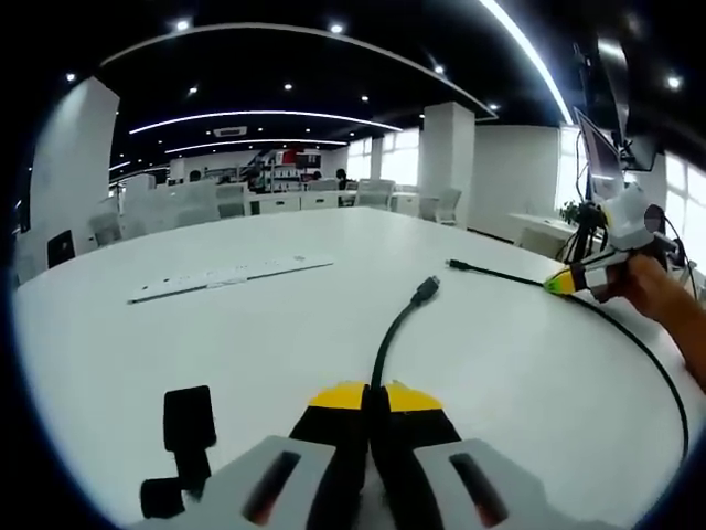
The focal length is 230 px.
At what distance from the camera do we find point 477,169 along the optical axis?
4.58m

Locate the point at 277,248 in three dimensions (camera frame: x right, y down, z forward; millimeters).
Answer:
(-157, -39, 379)

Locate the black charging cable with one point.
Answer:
(387,332)

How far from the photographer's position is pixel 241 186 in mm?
1676

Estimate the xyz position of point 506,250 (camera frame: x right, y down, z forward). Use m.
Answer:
(0.311, -0.049, 0.457)

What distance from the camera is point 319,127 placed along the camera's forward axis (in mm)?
5434

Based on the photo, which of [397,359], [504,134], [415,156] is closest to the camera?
[397,359]

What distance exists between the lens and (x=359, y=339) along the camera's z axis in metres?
0.17

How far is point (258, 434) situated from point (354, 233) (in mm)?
449

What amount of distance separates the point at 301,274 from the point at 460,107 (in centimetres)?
465.3

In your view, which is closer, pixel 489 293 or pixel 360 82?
pixel 489 293

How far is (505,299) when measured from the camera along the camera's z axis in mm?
237

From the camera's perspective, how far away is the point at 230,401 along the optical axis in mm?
102

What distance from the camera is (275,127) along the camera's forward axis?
5.07m

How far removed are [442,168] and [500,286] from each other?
4.14 metres

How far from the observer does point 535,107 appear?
99.14 inches

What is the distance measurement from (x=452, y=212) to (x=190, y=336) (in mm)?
3587

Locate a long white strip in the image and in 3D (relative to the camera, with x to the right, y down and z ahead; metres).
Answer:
[231,276], at (-0.177, 0.006, 0.261)

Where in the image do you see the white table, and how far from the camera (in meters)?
(506, 363), 0.141 meters

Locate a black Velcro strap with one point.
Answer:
(190, 422)

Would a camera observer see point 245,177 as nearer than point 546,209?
No
